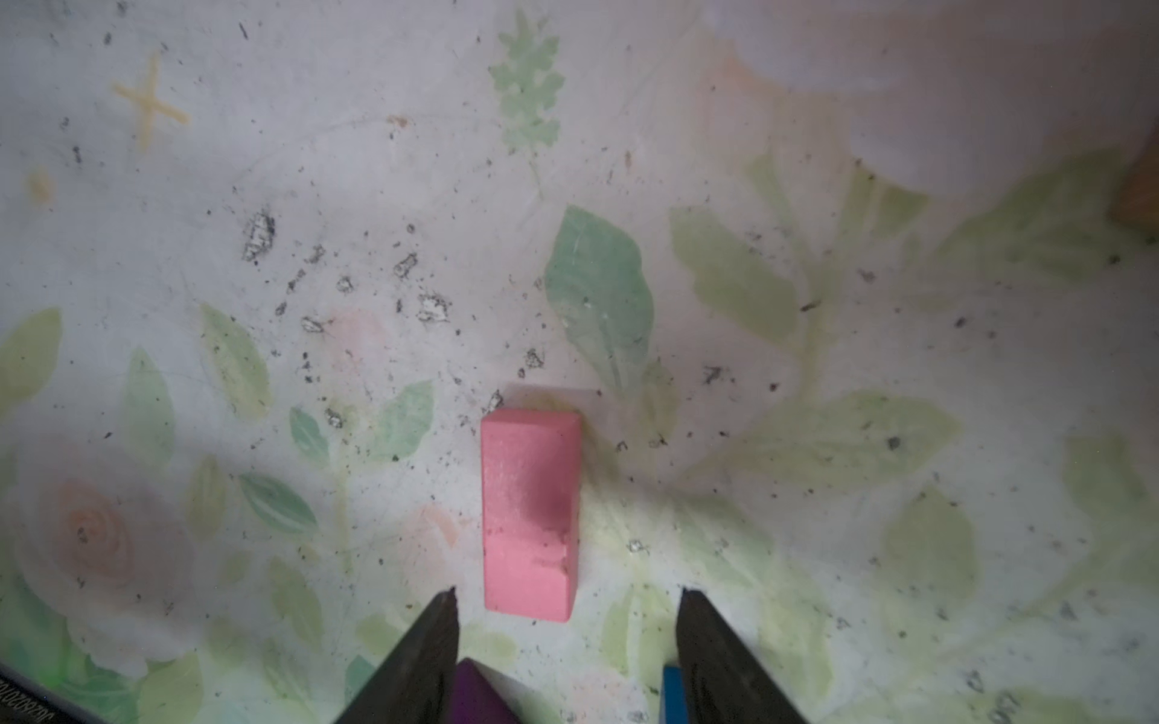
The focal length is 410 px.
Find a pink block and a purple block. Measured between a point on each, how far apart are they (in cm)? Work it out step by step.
Pink block: at (529, 441), depth ≈ 11.9 cm
Purple block: at (472, 689), depth ≈ 14.7 cm
Gap in the image plane ≈ 9.1 cm
Depth gap = 14.7 − 11.9 = 2.8 cm
Total distance = √(gap in the image plane² + depth gap²) = √(9.1² + 2.8²) = 9.5 cm
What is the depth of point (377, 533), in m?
0.153
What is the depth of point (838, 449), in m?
0.117
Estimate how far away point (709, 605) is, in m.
0.086
